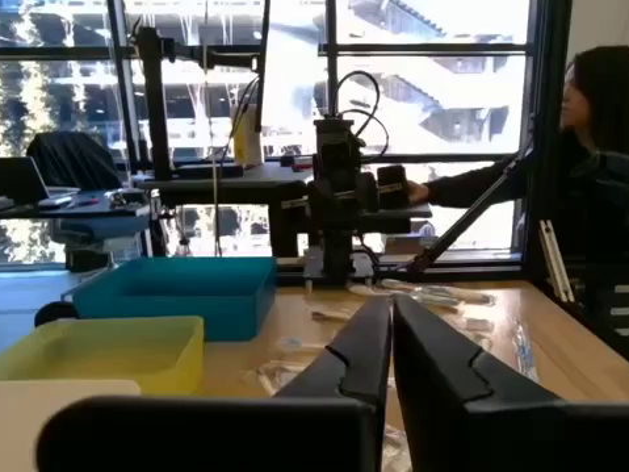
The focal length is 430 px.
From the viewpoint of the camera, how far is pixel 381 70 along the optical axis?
2905mm

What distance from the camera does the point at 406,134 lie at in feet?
9.928

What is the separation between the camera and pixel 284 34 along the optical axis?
3.632ft

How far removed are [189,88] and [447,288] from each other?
8.538 feet

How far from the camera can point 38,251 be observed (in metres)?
3.456

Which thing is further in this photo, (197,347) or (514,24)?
(514,24)

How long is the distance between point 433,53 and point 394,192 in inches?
103.76

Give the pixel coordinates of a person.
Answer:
[619,196]

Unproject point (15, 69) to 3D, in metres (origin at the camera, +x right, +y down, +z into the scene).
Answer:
(-2.013, -1.127, 3.023)

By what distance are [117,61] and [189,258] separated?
277.8 centimetres

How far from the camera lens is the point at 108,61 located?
9.847ft

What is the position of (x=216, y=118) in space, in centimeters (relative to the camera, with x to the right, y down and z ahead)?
(-64.6, -77.6, 288.5)

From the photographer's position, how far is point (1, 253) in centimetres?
346.6

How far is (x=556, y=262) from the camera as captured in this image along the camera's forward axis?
696mm

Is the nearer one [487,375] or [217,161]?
[487,375]

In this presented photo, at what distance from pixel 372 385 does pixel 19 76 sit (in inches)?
147.72

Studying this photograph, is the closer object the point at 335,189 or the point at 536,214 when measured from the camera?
the point at 335,189

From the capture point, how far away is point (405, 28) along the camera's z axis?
2821 millimetres
